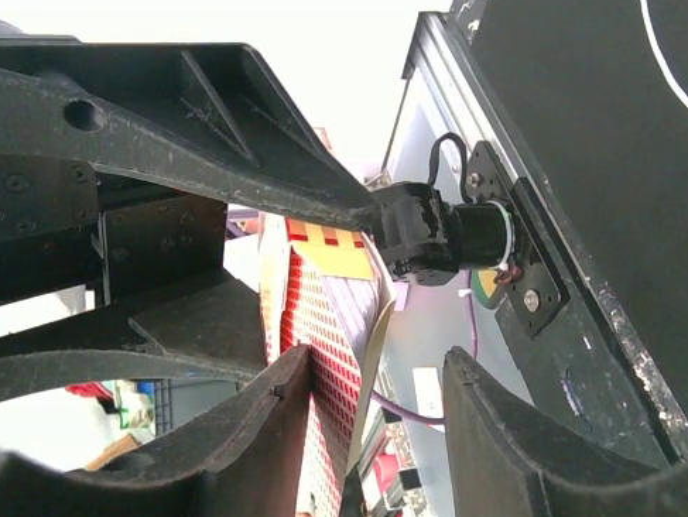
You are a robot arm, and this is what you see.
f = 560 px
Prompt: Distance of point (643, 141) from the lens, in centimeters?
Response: It's 35.7 centimeters away.

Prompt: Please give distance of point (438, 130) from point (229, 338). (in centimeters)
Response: About 52.0 centimeters, straight-line.

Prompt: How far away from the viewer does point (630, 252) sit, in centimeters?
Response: Somewhere near 37.4 centimeters.

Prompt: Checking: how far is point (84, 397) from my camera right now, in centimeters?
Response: The depth is 255.6 centimeters.

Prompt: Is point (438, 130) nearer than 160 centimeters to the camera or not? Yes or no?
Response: Yes

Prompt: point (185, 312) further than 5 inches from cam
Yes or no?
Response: Yes

